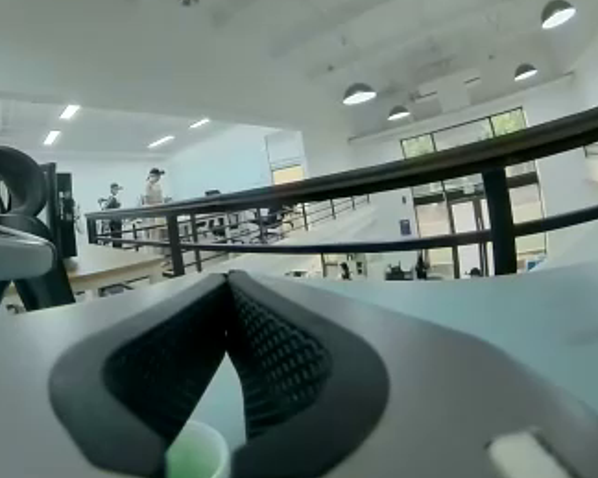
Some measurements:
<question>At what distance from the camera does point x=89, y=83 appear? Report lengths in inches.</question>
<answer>83.8 inches</answer>
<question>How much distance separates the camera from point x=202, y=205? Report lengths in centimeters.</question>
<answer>123.8 centimeters</answer>
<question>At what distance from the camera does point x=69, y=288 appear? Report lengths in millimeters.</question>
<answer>419 millimeters</answer>
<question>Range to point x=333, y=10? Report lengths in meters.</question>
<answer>3.508 meters</answer>
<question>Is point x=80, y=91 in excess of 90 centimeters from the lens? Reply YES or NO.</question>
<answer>YES</answer>
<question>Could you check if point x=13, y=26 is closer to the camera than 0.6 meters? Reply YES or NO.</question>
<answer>NO</answer>
